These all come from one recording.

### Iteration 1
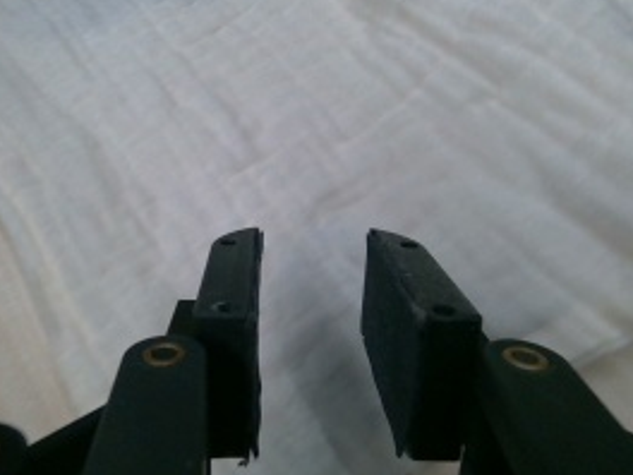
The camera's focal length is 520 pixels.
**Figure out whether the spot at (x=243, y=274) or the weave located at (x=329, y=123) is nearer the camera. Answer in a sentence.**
Out of the weave located at (x=329, y=123) and the spot at (x=243, y=274), closest to the camera is the spot at (x=243, y=274).

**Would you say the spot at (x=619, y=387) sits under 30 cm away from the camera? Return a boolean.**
True

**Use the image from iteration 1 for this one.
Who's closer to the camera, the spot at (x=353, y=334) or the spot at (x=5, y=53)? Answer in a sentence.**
Of the spot at (x=353, y=334) and the spot at (x=5, y=53), the lower depth value goes to the spot at (x=353, y=334).


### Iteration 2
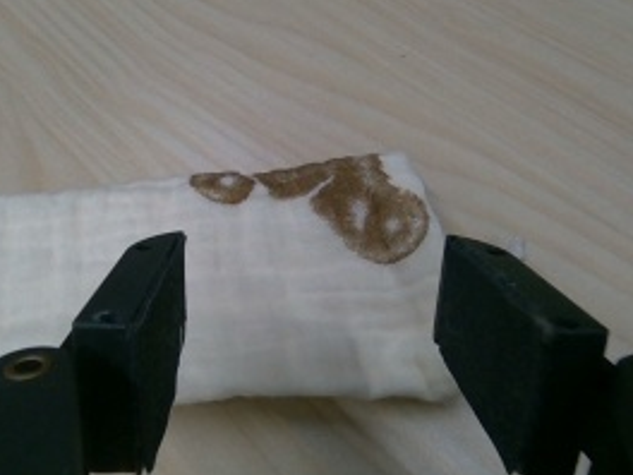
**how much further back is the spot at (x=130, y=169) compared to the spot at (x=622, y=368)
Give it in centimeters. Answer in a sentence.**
The depth of the spot at (x=130, y=169) minus the depth of the spot at (x=622, y=368) comes out to 10.6 cm.

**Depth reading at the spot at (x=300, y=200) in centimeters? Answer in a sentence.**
From the lens, the spot at (x=300, y=200) is about 16.5 cm away.

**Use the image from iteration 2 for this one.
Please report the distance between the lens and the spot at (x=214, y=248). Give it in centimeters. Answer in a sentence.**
The spot at (x=214, y=248) appears at a camera distance of 16.0 cm.

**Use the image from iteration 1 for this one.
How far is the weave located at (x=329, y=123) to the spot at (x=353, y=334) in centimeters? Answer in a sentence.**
The spot at (x=353, y=334) lies at a distance from the weave located at (x=329, y=123) of about 6.6 cm.

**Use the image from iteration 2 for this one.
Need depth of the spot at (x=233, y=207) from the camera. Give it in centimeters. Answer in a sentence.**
The estimated depth of the spot at (x=233, y=207) from the camera is 16.5 cm.

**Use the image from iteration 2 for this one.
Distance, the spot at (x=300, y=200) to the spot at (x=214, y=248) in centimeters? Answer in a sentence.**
A straight line from the spot at (x=300, y=200) to the spot at (x=214, y=248) would be 3.1 cm long.

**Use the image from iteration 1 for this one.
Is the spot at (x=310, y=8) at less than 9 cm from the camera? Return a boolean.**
False

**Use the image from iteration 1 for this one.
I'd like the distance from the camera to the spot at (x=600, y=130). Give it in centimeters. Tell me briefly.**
The camera depth at the spot at (x=600, y=130) is 15.8 cm.

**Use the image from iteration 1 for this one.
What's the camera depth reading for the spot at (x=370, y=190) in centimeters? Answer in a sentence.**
Seen from the camera, the spot at (x=370, y=190) lies at a depth of 15.1 cm.

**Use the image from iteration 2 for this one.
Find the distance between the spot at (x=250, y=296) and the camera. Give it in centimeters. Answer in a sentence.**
From where the picture was taken, the spot at (x=250, y=296) is about 15.2 cm away.

